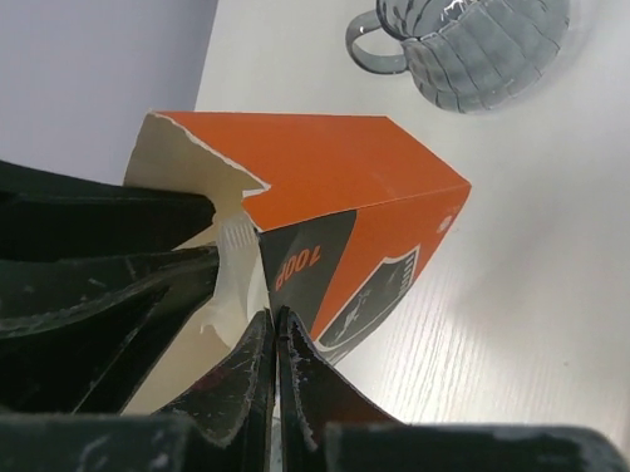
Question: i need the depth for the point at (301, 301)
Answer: 14.9 centimetres

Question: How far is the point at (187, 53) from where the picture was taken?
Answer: 65.4 centimetres

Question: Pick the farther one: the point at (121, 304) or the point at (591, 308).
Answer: the point at (591, 308)

